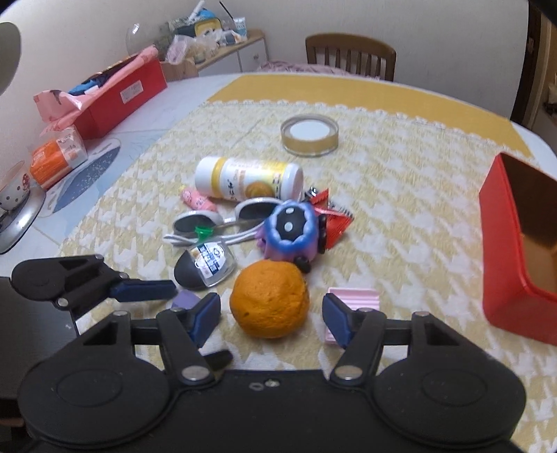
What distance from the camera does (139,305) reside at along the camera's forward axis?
0.21 meters

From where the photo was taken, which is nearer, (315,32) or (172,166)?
(172,166)

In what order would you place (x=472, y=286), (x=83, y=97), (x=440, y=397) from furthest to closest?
(x=83, y=97), (x=472, y=286), (x=440, y=397)

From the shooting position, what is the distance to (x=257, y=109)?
0.42 meters

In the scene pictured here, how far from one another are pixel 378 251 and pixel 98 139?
0.65 metres

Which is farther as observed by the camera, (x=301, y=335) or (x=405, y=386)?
(x=301, y=335)

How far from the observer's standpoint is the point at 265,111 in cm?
40.9

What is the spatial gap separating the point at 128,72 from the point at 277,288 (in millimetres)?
642

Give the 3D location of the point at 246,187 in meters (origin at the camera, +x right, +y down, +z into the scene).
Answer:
(-0.025, -0.047, 0.240)

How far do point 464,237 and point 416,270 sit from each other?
0.07 metres

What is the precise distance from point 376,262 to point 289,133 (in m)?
0.20

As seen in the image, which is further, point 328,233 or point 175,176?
point 175,176

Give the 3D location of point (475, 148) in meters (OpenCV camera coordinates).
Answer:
(0.316, -0.139, 0.296)

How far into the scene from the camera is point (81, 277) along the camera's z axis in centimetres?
14.6

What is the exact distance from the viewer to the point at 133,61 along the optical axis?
18.65 inches

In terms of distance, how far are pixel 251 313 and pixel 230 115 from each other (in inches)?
14.98

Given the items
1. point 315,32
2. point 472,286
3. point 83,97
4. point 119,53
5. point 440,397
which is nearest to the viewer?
point 440,397

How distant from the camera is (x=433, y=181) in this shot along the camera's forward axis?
26.2cm

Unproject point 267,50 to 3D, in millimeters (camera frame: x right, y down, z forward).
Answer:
(-25, -926, 1041)

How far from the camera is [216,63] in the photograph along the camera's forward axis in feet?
2.38

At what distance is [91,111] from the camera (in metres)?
0.44

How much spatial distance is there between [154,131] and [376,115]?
1.344 ft

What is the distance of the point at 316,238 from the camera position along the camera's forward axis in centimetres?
18.8
